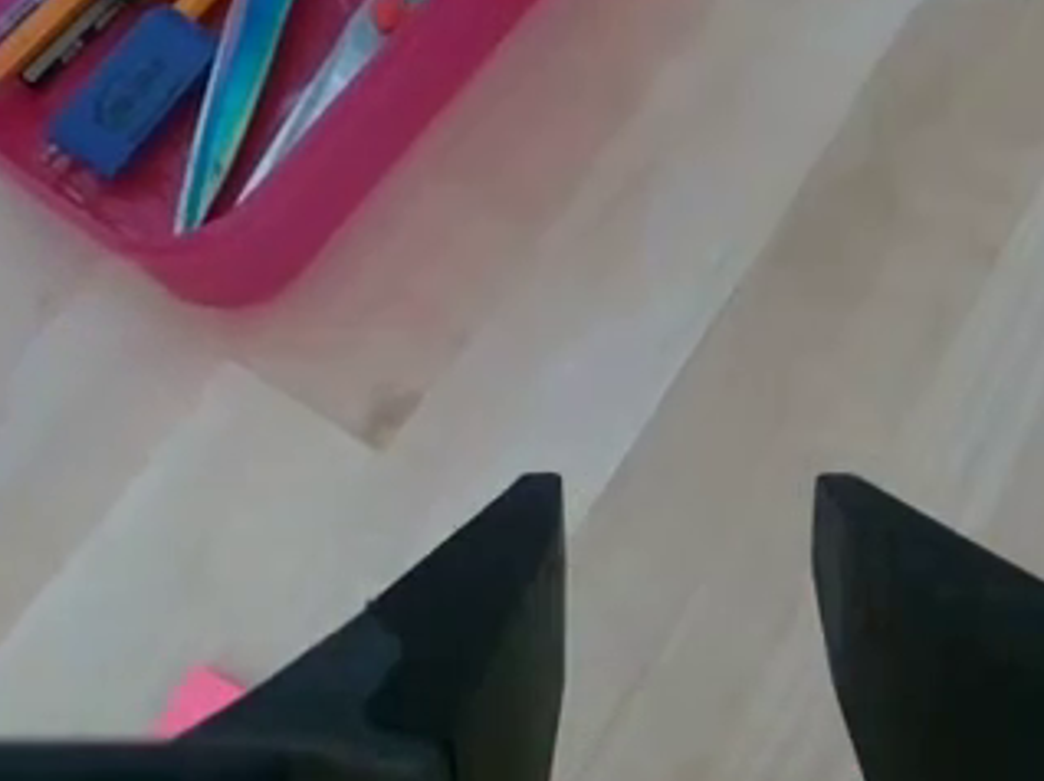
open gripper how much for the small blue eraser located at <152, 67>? 2.2 centimeters
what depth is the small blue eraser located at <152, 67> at 27.5 centimeters
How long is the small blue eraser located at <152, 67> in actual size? 4.6 centimeters
